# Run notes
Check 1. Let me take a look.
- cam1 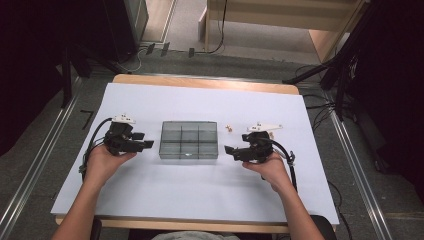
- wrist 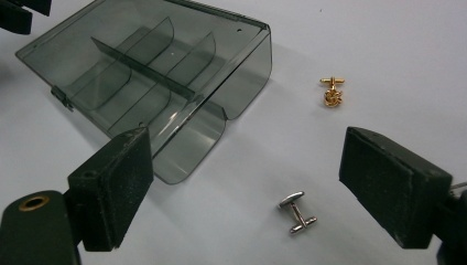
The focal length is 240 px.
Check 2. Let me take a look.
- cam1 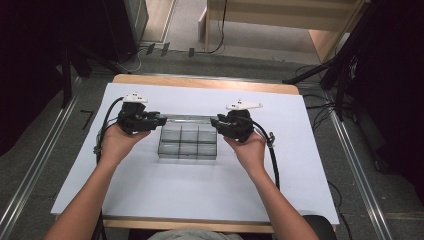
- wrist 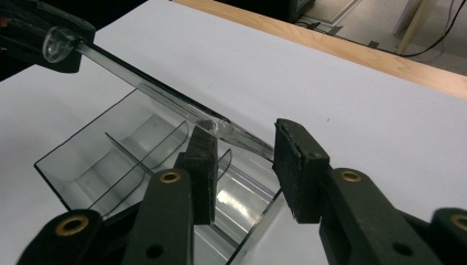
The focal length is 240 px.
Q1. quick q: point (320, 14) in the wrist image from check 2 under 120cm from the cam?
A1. nope

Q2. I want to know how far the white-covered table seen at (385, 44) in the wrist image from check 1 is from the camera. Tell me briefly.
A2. About 19.2cm from the camera.

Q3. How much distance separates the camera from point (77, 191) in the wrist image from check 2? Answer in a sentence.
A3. Point (77, 191) in the wrist image from check 2 sits about 23.2cm away.

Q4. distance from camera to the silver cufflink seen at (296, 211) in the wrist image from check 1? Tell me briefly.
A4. Maybe 13.9cm.

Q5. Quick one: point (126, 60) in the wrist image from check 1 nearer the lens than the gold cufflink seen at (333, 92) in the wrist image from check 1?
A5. nope

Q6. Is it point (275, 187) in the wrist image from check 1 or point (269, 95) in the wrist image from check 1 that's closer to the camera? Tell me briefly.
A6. Should be point (275, 187) in the wrist image from check 1.

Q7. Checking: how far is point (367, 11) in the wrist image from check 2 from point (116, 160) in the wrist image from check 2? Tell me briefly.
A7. Roughly 187.3cm in a straight line.

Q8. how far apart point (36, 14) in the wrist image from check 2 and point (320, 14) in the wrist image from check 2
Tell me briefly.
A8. Around 177.3cm, point to point.

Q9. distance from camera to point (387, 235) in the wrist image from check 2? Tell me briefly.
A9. 5.1cm from the camera.

